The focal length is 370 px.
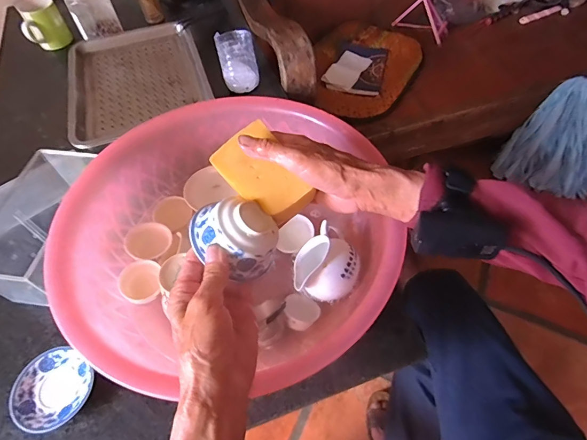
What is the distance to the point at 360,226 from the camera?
1.654 ft

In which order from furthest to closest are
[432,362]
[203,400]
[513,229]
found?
[432,362] > [513,229] > [203,400]

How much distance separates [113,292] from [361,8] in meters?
1.172

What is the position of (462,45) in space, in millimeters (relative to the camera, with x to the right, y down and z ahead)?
(523, -541, 1147)

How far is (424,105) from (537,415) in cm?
82.2

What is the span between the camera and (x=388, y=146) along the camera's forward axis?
3.215 feet

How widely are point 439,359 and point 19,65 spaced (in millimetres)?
1069

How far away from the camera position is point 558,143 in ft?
3.458

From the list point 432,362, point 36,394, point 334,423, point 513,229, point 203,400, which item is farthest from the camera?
point 334,423

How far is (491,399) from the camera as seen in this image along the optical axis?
0.504 m

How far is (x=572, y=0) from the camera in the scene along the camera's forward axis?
4.277 ft

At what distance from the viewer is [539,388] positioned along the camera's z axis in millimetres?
492

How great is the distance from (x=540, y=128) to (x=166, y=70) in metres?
1.028

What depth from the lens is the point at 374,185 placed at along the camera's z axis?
0.339 m

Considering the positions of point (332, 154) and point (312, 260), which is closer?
point (332, 154)

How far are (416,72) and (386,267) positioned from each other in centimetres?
88.6

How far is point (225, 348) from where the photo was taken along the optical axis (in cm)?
28.8

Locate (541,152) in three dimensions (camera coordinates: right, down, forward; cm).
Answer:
(74.4, -20.1, 110.7)

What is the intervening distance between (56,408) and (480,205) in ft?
1.673

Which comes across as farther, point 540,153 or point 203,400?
point 540,153

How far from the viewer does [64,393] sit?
44.9 centimetres

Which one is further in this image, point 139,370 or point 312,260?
point 312,260

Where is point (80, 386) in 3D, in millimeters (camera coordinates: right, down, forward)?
(-255, 200, 447)
